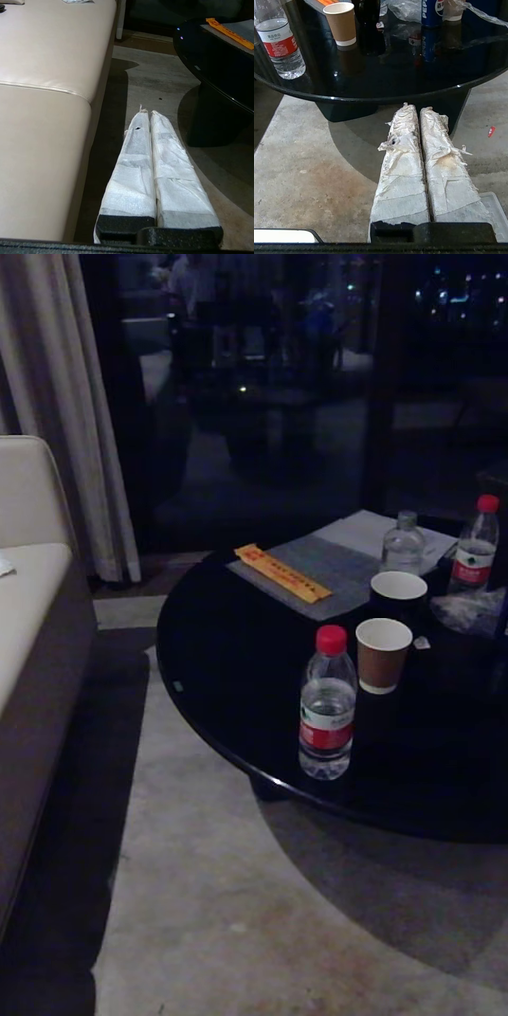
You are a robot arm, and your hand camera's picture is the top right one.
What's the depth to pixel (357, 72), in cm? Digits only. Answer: 55.3
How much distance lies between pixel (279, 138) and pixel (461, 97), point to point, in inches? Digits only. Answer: 31.3
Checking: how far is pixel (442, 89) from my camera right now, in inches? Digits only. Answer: 18.5
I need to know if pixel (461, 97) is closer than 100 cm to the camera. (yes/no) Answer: Yes.
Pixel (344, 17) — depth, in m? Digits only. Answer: 0.593
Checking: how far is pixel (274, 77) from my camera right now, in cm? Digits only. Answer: 57.0
